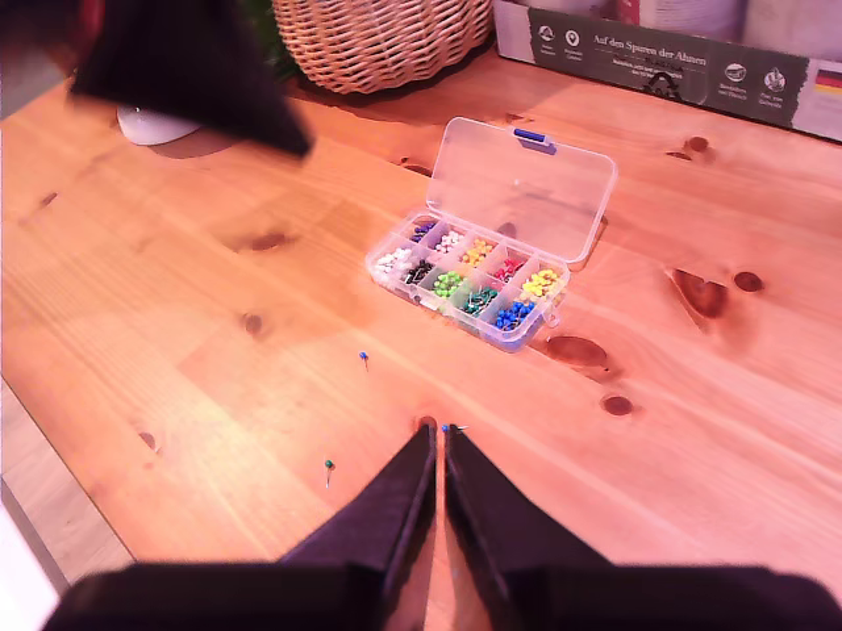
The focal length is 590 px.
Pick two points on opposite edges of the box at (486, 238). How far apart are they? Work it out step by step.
Actual size ≈ 12.9 cm
Edges: (448, 317), (539, 134)
Size in pixels = √((539 - 448)² + (317 - 134)²) = 204 px
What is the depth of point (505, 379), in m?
0.339
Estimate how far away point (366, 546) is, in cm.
8.2
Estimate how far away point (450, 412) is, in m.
0.334
